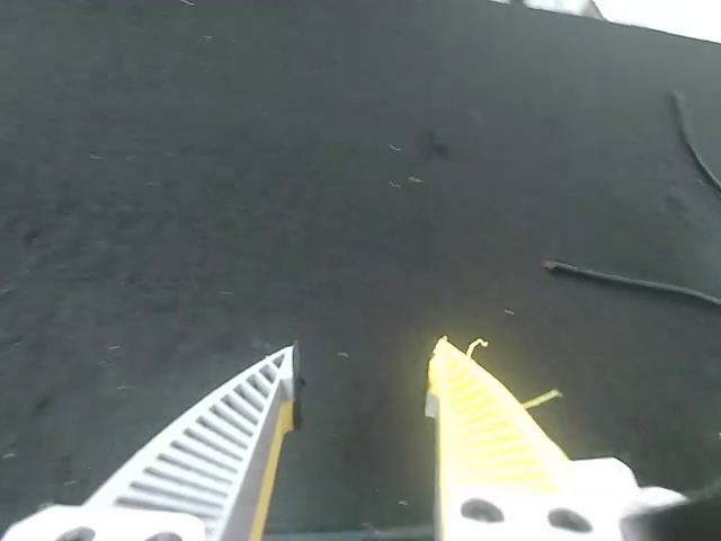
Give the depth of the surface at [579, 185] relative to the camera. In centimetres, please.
About 28.5 centimetres
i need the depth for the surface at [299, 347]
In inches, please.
About 7.9 inches
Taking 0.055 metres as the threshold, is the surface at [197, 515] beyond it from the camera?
Yes
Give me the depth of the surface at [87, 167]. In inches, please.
About 9.2 inches
